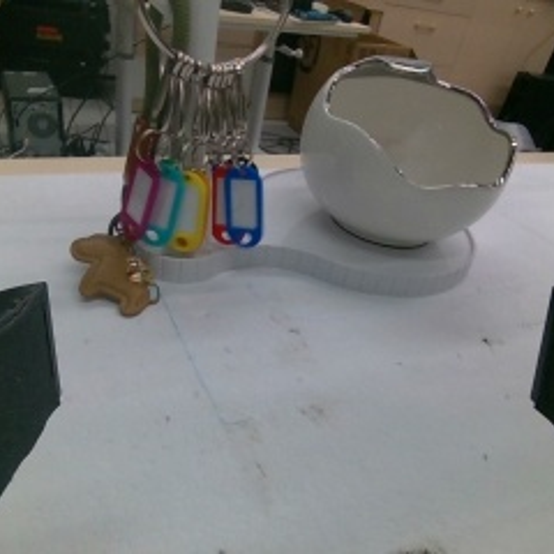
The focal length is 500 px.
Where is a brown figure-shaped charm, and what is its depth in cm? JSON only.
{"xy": [116, 275], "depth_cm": 26.9}
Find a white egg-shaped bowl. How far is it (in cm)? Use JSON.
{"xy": [405, 148], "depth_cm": 38.2}
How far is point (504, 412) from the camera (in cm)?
24.2
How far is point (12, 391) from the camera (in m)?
0.075
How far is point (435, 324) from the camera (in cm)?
29.3
